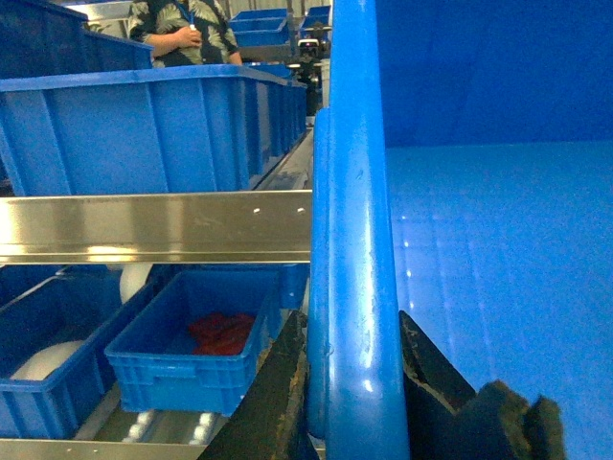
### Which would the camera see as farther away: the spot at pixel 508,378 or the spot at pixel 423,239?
The spot at pixel 423,239

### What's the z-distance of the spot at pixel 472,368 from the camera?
8.7 inches

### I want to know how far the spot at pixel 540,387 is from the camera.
8.4 inches

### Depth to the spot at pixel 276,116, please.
29.8 inches

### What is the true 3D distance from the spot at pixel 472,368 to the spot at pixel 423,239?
3.5 inches

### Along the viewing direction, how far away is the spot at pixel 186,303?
47.9 inches

